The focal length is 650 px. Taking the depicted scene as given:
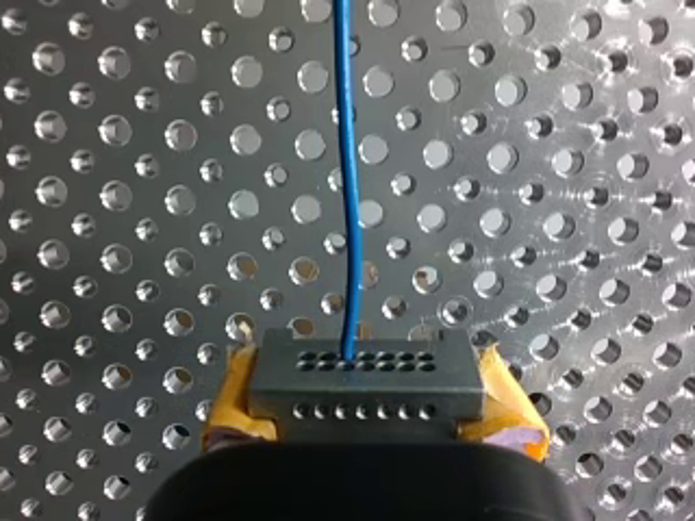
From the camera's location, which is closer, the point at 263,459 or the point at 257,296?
the point at 263,459

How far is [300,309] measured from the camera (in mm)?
214

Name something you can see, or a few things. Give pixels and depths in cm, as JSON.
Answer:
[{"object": "perforated desk", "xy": [57, 218], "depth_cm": 21.0}]

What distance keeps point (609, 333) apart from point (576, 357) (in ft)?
0.043

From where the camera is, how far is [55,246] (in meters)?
0.213

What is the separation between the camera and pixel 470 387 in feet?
0.346

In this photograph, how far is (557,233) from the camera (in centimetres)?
21.0

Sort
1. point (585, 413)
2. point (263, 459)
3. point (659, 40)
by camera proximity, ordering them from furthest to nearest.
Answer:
point (585, 413) → point (659, 40) → point (263, 459)

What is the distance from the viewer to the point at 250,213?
0.209 meters

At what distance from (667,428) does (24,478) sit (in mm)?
220

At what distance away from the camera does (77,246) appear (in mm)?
211

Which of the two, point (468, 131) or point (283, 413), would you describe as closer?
point (283, 413)

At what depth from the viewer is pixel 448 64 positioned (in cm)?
20.0

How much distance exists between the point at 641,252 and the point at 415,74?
0.091 meters

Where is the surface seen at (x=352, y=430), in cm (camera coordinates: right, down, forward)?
(0.1, 2.9, 10.9)

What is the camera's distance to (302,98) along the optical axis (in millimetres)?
202

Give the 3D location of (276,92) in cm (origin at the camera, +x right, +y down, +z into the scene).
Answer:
(-2.2, -5.1, 20.2)

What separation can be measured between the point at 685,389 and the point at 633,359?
0.070 ft
